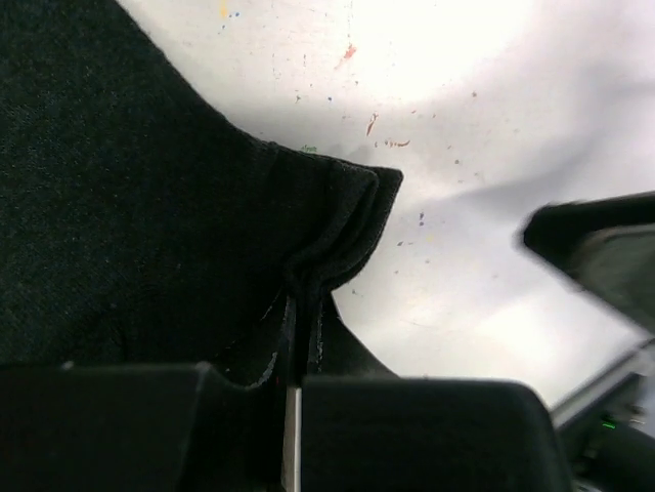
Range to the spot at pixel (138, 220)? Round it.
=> Roughly 0.11 metres.
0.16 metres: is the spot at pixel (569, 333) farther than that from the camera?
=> yes
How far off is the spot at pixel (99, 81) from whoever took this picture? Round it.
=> Maybe 0.10 metres.
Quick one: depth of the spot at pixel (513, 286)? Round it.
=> Estimated at 0.24 metres.
